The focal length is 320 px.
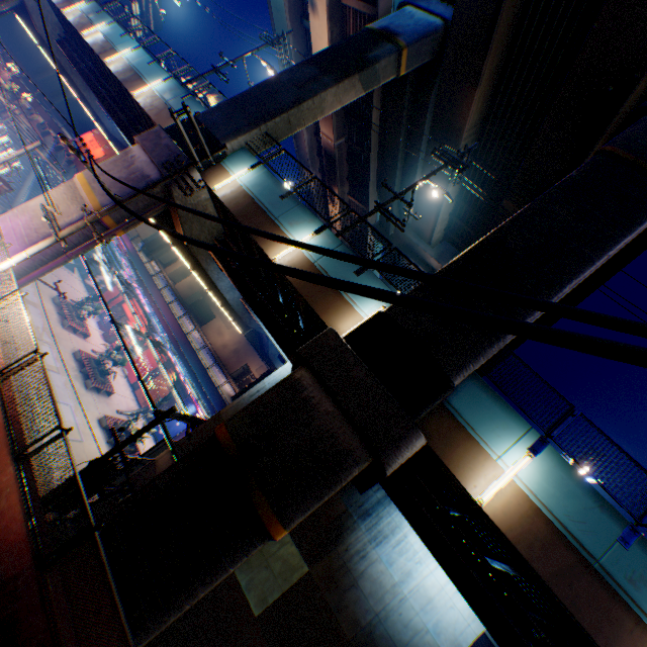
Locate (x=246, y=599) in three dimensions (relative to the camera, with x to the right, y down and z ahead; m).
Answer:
(-3.58, 12.80, 14.98)

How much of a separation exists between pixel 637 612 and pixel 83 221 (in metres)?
17.3

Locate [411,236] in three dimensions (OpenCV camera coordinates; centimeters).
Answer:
(810, -800, 2961)

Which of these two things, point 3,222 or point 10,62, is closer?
point 3,222

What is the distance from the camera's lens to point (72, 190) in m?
14.2

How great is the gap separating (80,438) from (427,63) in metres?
32.0

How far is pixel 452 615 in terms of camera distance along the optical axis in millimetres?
14031

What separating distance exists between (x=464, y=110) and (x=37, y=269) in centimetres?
2312

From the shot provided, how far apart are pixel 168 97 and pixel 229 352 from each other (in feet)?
142

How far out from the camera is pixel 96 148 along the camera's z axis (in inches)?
1745

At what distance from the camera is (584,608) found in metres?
7.21

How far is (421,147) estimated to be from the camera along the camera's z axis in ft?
73.7

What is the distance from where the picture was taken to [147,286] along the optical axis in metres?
38.4

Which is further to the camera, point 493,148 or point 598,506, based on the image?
point 493,148

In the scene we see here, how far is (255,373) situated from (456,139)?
1744 inches

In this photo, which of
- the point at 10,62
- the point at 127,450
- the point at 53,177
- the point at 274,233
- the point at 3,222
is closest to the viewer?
the point at 274,233

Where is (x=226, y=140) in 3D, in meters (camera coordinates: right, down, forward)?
(-4.42, -8.39, 14.80)

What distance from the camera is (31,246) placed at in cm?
1303

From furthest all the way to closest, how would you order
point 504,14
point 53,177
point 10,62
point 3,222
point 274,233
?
point 10,62
point 53,177
point 504,14
point 3,222
point 274,233

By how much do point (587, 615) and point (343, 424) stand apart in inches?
263

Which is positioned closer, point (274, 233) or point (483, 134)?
point (274, 233)

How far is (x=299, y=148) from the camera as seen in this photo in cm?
3625

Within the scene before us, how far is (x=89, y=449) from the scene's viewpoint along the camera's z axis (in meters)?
21.6
